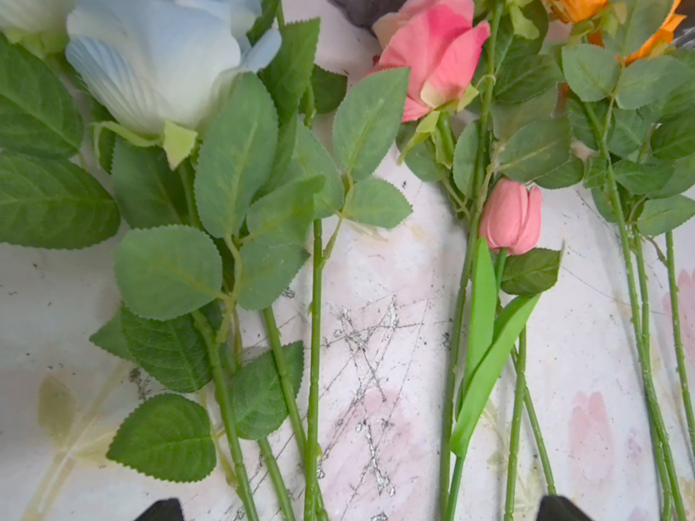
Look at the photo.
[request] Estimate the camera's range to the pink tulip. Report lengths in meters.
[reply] 0.227 m
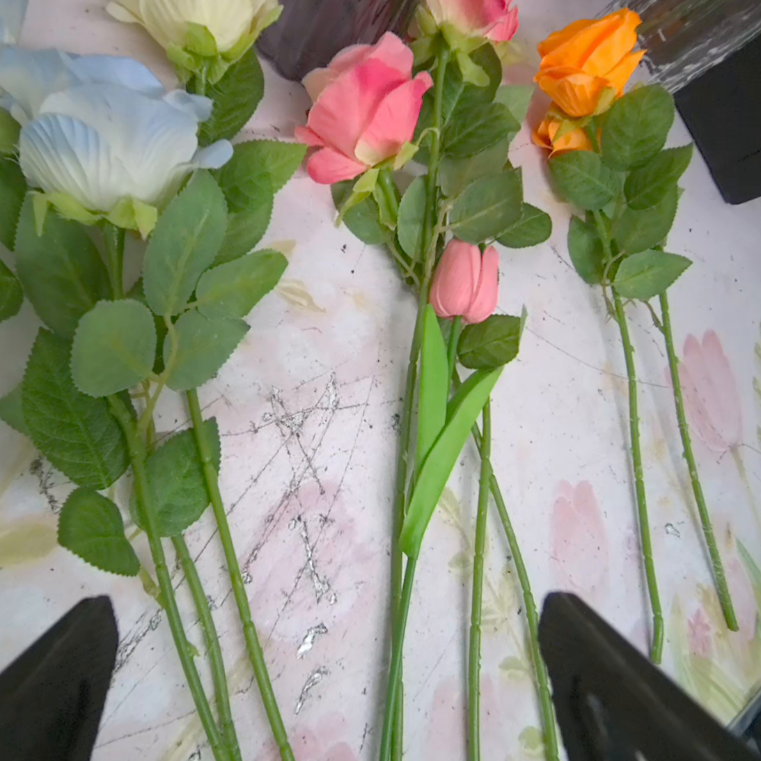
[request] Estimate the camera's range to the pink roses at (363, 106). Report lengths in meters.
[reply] 0.234 m
